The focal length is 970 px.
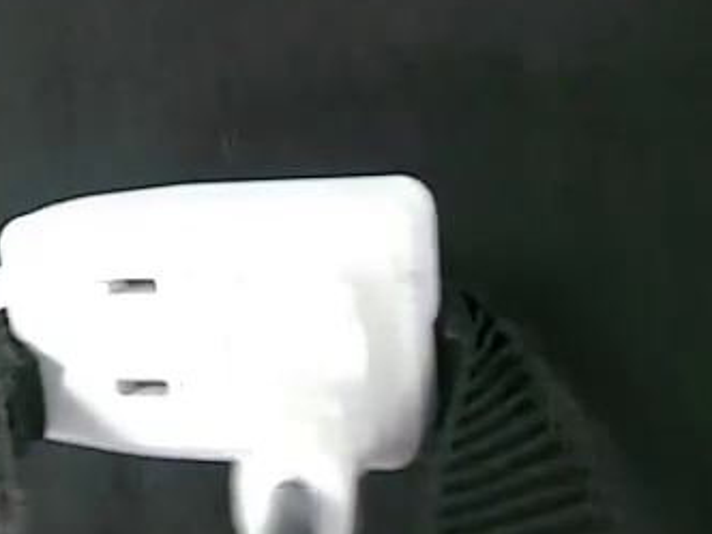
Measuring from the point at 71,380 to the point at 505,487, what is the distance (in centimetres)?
5.5

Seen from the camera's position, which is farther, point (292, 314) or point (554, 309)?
point (554, 309)

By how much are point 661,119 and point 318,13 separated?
56 mm

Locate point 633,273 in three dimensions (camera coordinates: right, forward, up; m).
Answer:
(0.043, 0.155, -0.001)

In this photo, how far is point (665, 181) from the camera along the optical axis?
6.12 inches

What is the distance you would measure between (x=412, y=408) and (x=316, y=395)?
0.011 metres

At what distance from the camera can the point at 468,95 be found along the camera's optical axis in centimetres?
15.5

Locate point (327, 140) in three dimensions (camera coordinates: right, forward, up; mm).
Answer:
(-5, 155, 20)

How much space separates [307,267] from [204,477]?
57 millimetres

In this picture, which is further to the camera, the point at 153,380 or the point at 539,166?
the point at 539,166

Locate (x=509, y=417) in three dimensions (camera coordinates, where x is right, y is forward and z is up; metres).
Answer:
(0.016, 0.107, -0.016)

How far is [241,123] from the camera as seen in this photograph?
0.155 metres

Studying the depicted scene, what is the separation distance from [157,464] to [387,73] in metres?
0.072

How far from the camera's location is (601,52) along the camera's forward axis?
0.155m

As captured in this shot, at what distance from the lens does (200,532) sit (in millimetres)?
156

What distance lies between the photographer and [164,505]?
6.11 inches

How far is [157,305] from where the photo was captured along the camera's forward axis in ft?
0.383

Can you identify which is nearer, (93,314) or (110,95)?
(93,314)

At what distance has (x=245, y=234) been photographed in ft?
0.374

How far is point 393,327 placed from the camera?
0.374 feet

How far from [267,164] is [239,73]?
0.015m
